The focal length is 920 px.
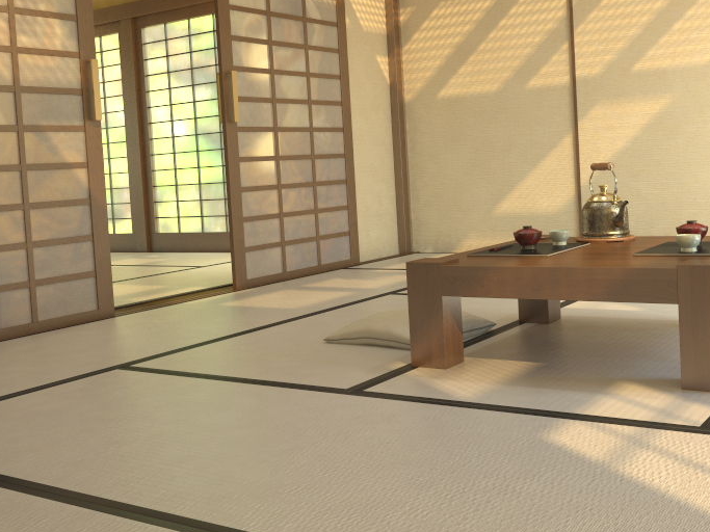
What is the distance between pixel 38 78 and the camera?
4272 millimetres

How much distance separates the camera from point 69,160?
4427 millimetres

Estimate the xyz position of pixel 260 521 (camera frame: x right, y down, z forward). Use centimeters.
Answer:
(-18, 49, 180)

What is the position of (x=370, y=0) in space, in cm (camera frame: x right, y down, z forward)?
(12, -199, 681)

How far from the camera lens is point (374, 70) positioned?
22.5 ft

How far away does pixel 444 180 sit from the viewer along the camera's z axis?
23.0 feet

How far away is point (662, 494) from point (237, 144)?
13.1 feet

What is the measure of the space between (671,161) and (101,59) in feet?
18.2

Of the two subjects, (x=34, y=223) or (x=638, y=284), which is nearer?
(x=638, y=284)

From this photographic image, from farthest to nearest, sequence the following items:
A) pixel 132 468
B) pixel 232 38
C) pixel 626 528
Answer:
pixel 232 38 → pixel 132 468 → pixel 626 528

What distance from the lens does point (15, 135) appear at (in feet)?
13.7

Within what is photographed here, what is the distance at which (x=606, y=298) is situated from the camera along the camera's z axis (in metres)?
2.69

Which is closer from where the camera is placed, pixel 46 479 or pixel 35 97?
pixel 46 479

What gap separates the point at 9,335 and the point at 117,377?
4.08 ft

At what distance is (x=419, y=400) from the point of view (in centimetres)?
265

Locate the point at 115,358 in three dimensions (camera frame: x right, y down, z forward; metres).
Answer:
(-0.91, 0.35, 3.51)

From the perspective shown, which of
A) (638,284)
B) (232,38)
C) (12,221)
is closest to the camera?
(638,284)

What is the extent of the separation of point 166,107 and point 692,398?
6820mm

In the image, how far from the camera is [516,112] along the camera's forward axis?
21.7ft

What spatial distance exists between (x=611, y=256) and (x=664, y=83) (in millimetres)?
3440

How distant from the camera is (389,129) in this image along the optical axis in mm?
7046

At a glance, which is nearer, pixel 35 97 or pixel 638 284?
pixel 638 284

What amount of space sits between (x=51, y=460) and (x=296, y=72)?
4.05 meters
